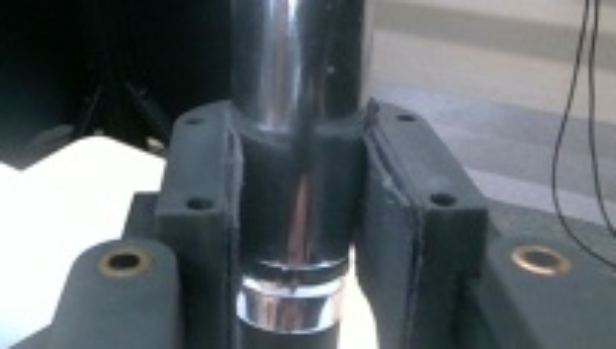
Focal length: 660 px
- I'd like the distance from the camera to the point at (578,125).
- The point at (578,125) sits about 1442 mm away.
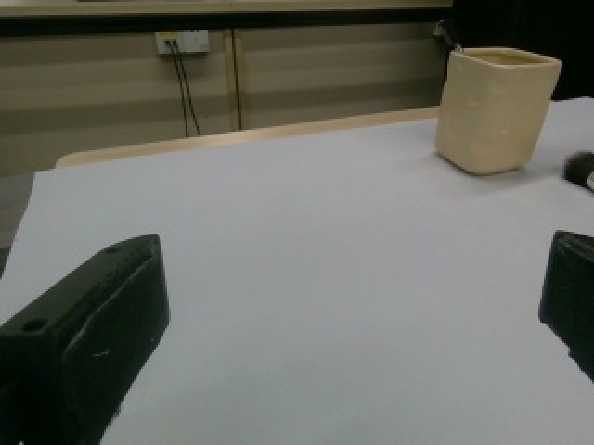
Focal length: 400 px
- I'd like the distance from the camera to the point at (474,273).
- The point at (474,273) sits about 276 mm away.
